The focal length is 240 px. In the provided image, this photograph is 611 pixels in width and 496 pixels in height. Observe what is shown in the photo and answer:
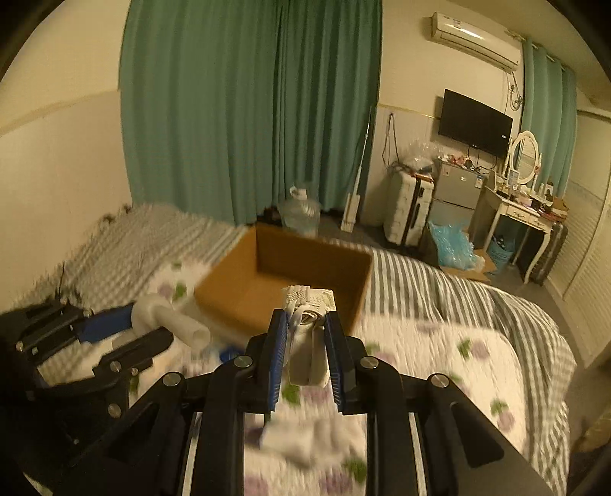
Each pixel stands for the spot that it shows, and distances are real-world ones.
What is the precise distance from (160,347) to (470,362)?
0.424 meters

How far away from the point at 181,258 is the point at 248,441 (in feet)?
1.296

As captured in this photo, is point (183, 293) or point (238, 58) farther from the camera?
point (238, 58)

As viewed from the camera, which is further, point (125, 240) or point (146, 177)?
point (146, 177)

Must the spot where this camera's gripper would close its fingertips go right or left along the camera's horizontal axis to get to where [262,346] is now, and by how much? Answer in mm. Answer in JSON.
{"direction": "left", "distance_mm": 19}

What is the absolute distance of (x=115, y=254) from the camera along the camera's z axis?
1.422 ft

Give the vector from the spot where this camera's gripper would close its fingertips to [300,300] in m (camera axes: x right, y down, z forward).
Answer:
(-0.004, -0.012, -0.001)

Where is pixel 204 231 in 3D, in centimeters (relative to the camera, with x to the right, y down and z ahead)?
(-28.2, -7.0, 62.0)

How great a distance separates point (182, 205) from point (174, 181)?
15.0 centimetres

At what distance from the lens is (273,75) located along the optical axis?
1615 mm

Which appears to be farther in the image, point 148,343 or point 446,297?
point 446,297

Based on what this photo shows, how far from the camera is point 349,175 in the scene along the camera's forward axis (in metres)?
2.043

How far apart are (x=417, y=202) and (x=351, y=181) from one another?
0.692 m

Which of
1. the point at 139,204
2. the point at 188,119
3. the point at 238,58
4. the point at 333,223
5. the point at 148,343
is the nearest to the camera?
the point at 148,343

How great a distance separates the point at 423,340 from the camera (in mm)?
355

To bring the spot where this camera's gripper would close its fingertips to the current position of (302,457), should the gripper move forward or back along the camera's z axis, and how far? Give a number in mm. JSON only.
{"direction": "forward", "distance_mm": 74}

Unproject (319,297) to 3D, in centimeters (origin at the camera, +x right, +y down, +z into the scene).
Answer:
(0.8, 2.4, 13.1)

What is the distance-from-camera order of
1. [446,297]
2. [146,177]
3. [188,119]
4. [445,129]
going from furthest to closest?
[445,129], [188,119], [146,177], [446,297]

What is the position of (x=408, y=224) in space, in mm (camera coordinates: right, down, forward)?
(797, -246, 1694)

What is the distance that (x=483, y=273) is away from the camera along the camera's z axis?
4.225ft

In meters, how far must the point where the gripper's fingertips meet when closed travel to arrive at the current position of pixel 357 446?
0.198

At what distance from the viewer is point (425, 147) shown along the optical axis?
1.653 metres

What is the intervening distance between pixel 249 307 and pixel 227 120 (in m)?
1.367

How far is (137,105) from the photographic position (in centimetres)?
62.5

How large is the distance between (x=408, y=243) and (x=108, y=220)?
1.931 meters

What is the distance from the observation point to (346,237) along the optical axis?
6.510ft

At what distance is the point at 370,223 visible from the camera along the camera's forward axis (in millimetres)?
2190
